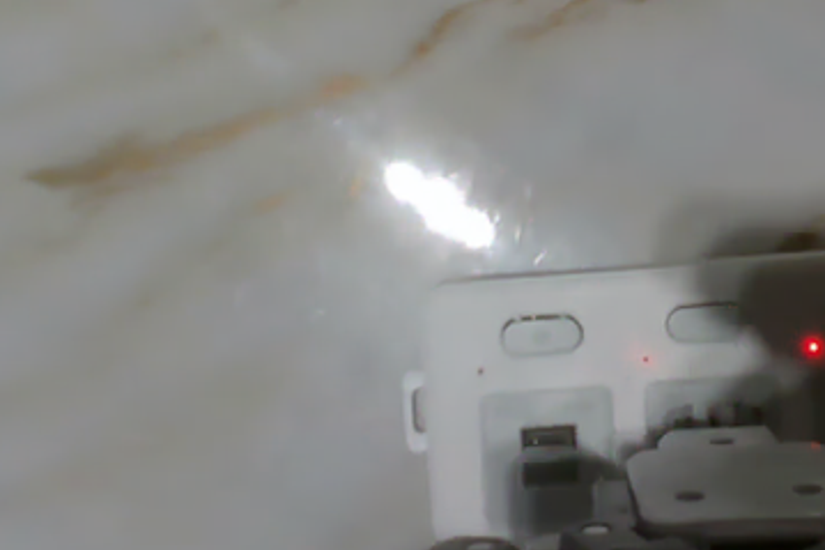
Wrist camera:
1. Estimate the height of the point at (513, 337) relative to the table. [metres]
0.033
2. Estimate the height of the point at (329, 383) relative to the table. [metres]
0.000
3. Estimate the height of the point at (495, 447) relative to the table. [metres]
0.031
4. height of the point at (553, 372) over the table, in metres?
0.032
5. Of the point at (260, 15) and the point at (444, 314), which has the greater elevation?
point at (444, 314)
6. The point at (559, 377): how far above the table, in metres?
0.032
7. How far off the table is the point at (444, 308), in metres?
0.031
